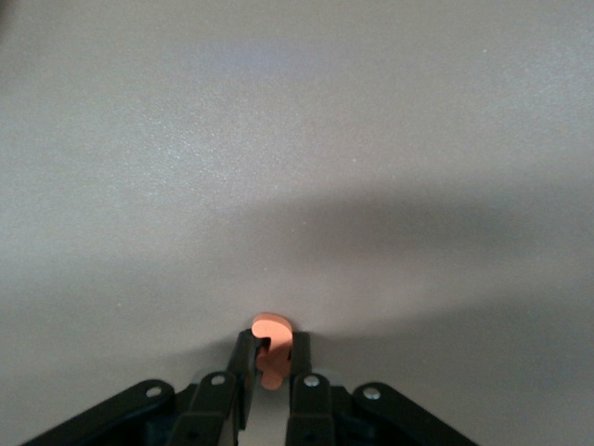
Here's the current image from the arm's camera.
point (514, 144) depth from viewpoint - 145 mm.
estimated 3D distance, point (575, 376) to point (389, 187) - 114 mm.
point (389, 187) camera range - 150 mm.
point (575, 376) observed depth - 152 mm.
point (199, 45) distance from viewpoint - 150 mm.
